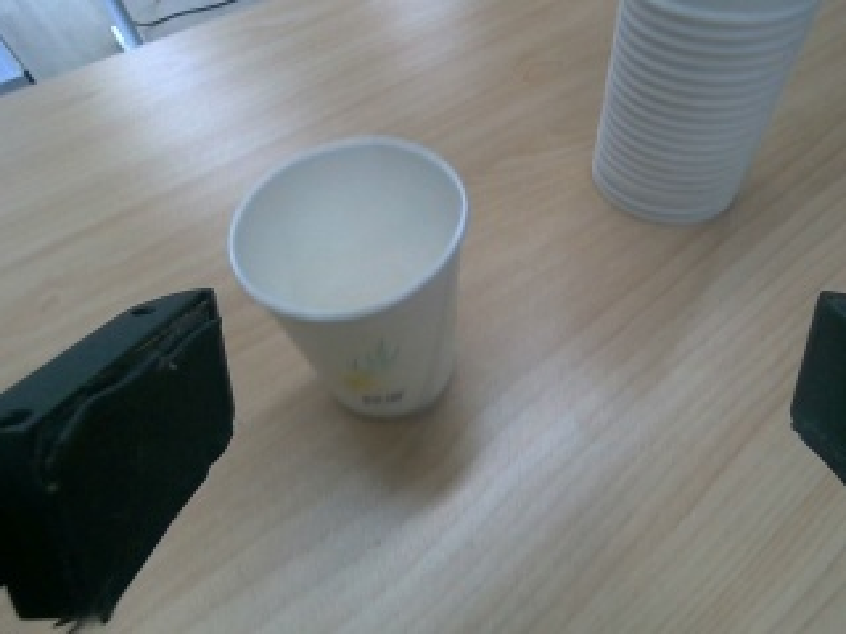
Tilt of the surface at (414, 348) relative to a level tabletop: 85 deg
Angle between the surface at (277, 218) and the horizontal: 65 deg
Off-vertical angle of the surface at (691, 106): 1 deg
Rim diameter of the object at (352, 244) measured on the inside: 6 centimetres
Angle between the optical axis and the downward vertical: 37 deg
